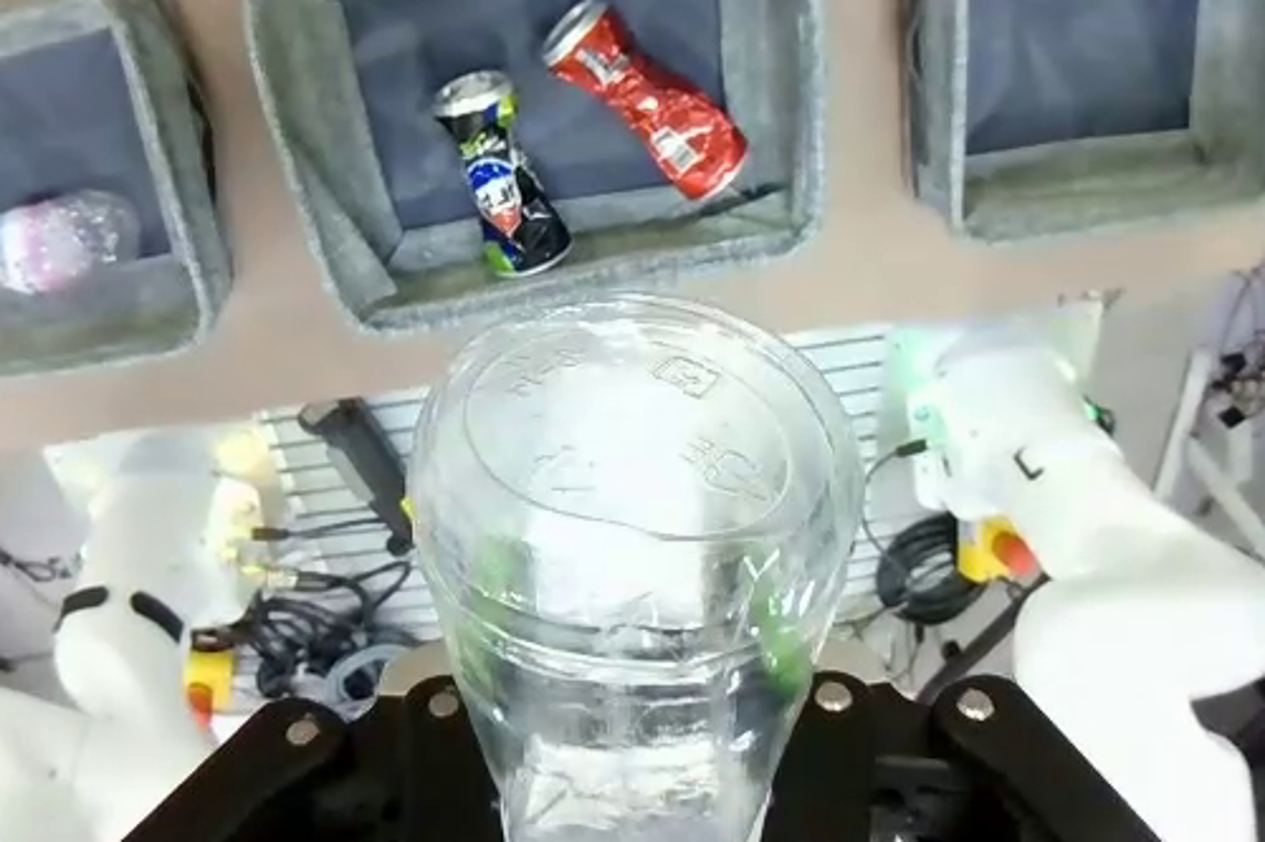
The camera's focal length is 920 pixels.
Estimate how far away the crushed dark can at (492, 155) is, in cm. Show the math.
Actual size ≈ 11.9 cm
Endpoints: (463, 78), (537, 271)
Apparent size = √((537 − 463)² + (271 − 78)²) = 207 px
Distance = focal length × actual size / apparent size = 920 × 11.9 / 207 = 52.9 cm
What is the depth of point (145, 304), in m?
0.570
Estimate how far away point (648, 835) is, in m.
0.094
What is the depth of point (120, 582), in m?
0.680
